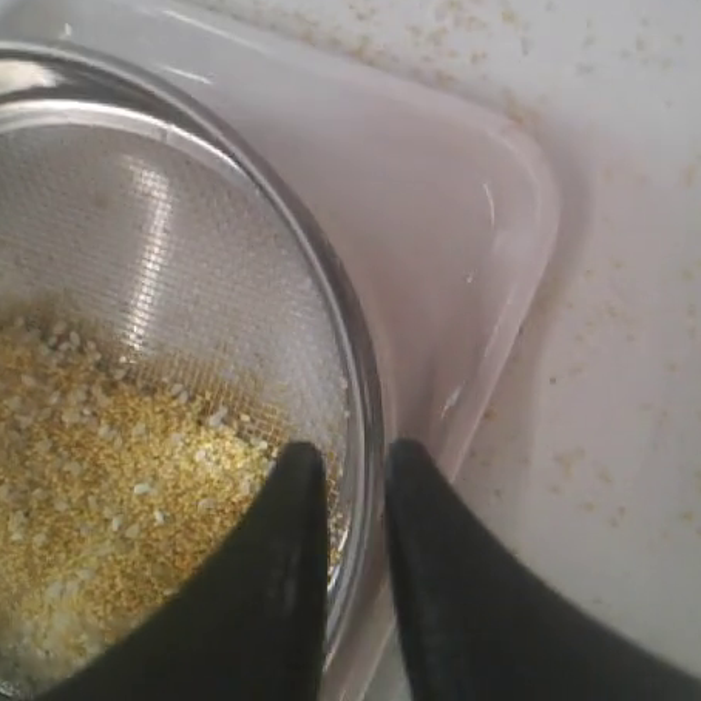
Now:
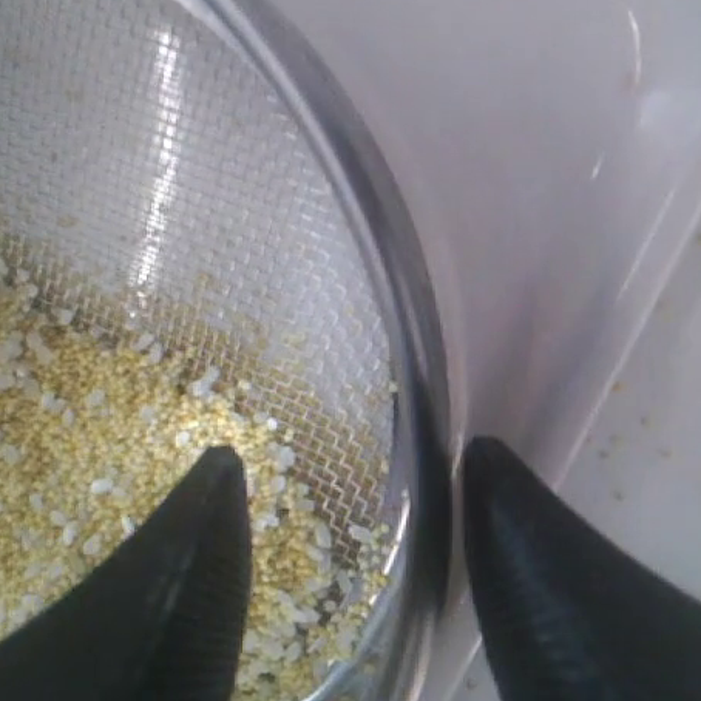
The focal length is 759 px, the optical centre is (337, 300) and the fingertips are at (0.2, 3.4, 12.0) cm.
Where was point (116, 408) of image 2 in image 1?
[154, 435]
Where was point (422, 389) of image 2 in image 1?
[363, 409]
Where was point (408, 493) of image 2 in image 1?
[357, 488]
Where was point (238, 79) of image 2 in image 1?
[252, 219]
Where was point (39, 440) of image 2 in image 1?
[96, 459]
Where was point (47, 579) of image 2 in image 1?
[98, 557]
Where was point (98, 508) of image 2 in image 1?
[137, 505]
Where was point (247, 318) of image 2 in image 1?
[249, 371]
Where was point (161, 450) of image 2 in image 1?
[185, 463]
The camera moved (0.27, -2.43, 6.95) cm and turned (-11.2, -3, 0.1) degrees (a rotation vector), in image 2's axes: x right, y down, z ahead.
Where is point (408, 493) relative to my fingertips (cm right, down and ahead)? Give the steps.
Same point in image 1: (357, 488)
Lens distortion: small
Without the rotation = (357, 488) rotated by (11.2, 3, -0.1) degrees = (396, 336)
Shift in y = 336 - 493 = -157 px
Pixels from centre = 336 - 300 = 36 px
Depth = (focal length * move down - pixels from centre * move ahead) / shift = (759 * (-2.43) - 36 * 6.95) / (-157) = (-1844.37 - 250.2) / (-157) = -2094.57 / (-157) = 13.3 cm
Right of the camera = (x - centre x) * depth / focal length = (408 - 337) * 13.3 / 759 = 1.2 cm
Down from the camera = (y - centre y) * depth / focal length = (493 - 300) * 13.3 / 759 = 3.4 cm
Offset = (right, down, depth) - fingertips = (1.2, 3.4, 13.3) - (0.2, 3.4, 12.0) = (1.0, 0.0, 1.3) cm
Would the fingertips close on that exact spot? maybe
